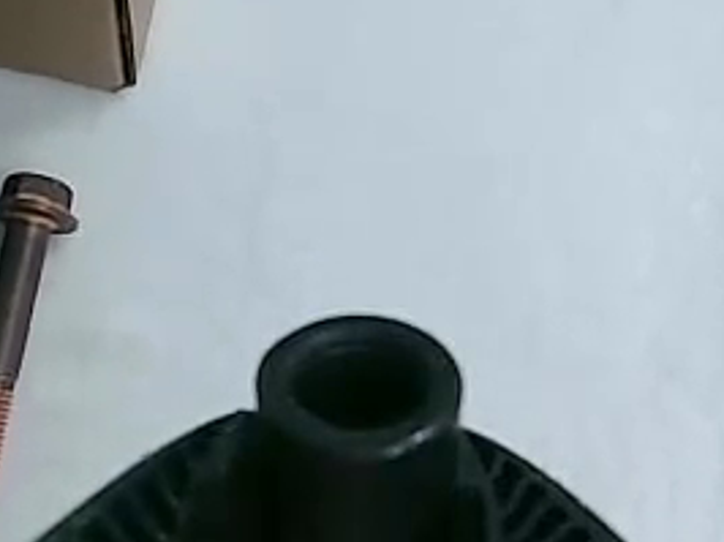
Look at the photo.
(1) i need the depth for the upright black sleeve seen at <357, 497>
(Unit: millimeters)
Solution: ~120 mm
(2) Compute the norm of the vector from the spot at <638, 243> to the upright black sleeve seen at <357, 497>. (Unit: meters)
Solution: ~0.191 m
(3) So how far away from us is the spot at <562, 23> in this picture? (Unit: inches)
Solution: ~12.3 in
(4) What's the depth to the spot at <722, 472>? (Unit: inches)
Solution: ~11.0 in
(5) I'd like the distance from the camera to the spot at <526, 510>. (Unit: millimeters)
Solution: ~120 mm
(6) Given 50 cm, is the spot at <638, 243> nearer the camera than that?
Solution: yes
